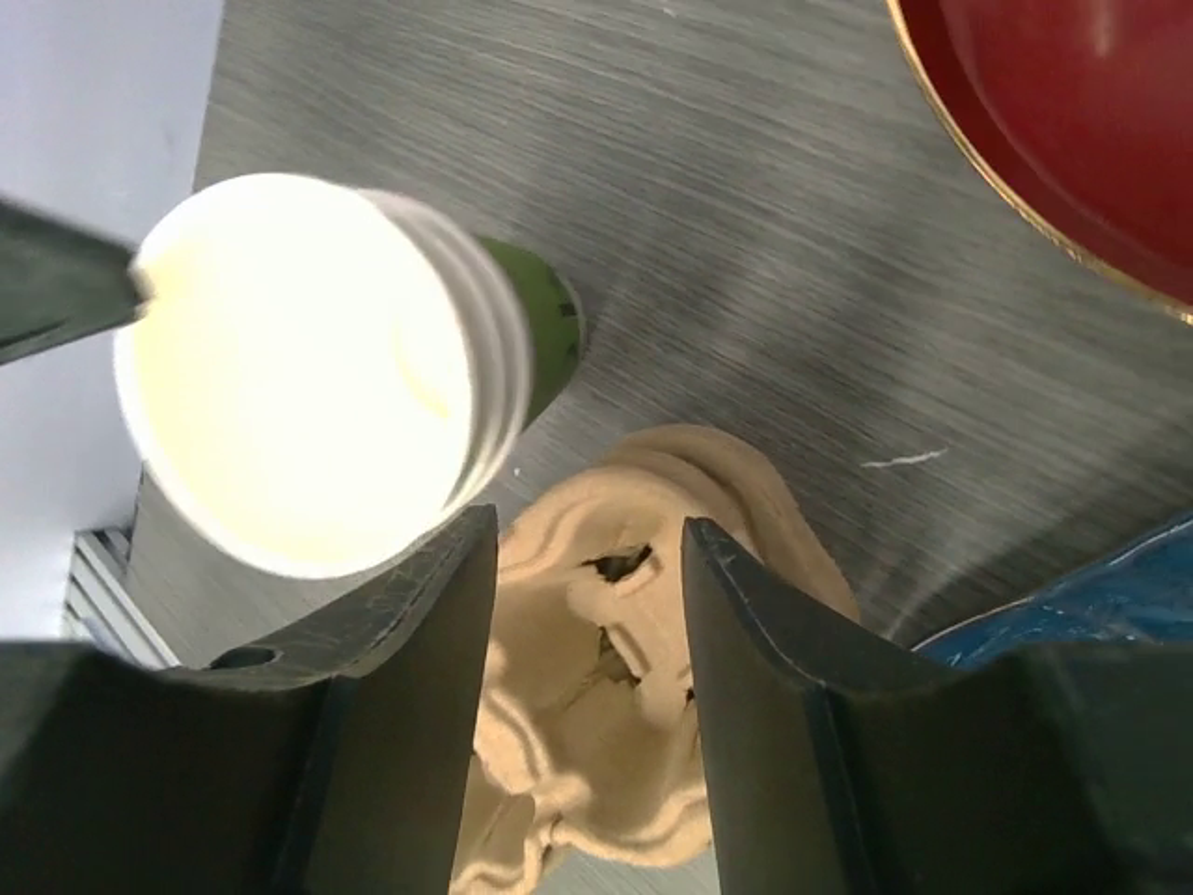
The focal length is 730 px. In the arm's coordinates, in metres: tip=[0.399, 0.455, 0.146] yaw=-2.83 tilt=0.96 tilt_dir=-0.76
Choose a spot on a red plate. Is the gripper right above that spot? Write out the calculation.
Red plate: at (1063, 97)
Where the gripper would land: (720, 498)
Offset right in the picture ≈ 0.076 m
Offset up in the picture ≈ 0.109 m
Picture right, in the arm's axes = (cos(yaw), sin(yaw)) = (cos(-2.83), sin(-2.83)) = (-0.952, -0.307)
Picture up, in the arm's axes = (-sin(yaw), cos(yaw)) = (0.307, -0.952)
Move = offset right * picture right + offset up * picture up = 0.076 * (-0.952, -0.307) + 0.109 * (0.307, -0.952) = (-0.039, -0.127) m
Goal = tip + move = (0.399, 0.455) + (-0.039, -0.127) = (0.360, 0.328) m
Distance to move = sqrt((-0.039)^2 + (-0.127)^2) = 0.133 m
Lined up (within 0.02 m)? 0.133 >= 0.02, so no
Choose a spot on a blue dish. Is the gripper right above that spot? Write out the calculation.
Blue dish: at (1132, 597)
Where the gripper would land: (720, 498)
Offset right in the picture ≈ 0.096 m
Offset up in the picture ≈ -0.021 m
Picture right, in the arm's axes = (cos(yaw), sin(yaw)) = (cos(-2.83), sin(-2.83)) = (-0.952, -0.307)
Picture up, in the arm's axes = (-sin(yaw), cos(yaw)) = (0.307, -0.952)
Move = offset right * picture right + offset up * picture up = 0.096 * (-0.952, -0.307) + (-0.021) * (0.307, -0.952) = (-0.098, -0.009) m
Goal = tip + move = (0.399, 0.455) + (-0.098, -0.009) = (0.301, 0.446) m
Distance to move = sqrt((-0.098)^2 + (-0.009)^2) = 0.098 m
Lined up (within 0.02 m)? 0.098 >= 0.02, so no
